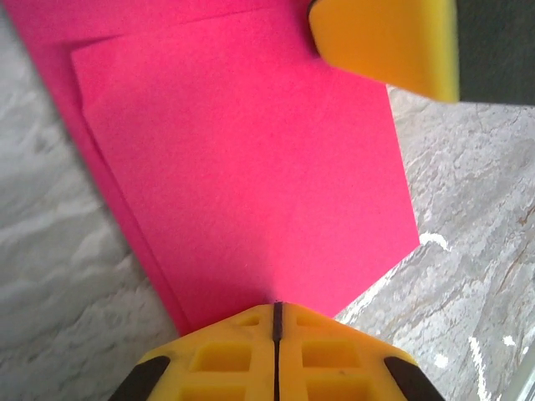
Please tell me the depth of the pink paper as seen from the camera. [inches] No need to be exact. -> 3
